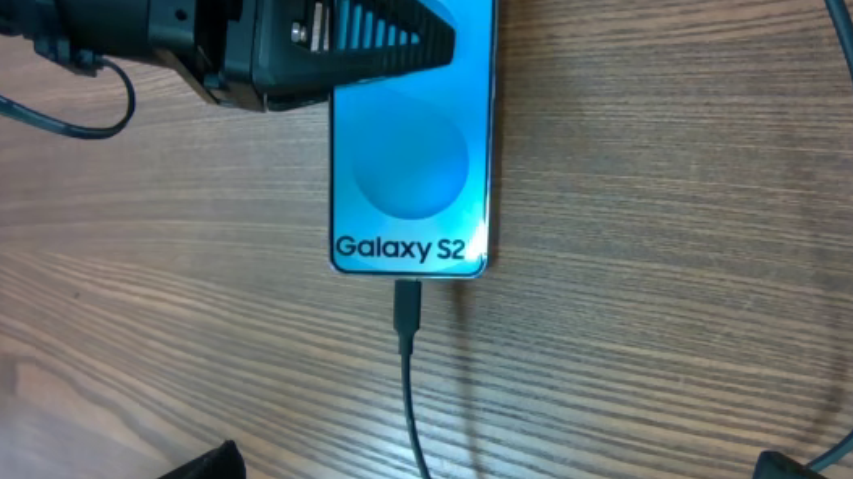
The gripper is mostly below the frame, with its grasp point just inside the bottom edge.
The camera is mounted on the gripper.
**left or right of the jaws: the phone**
It's left for the phone.

**In the gripper's own coordinates, how far up or down is the phone from its approach axis?**
I'd say 1.7 inches up.

**How far past the fingertips, in the pointing direction, is the phone?**
6.0 inches from the fingertips.

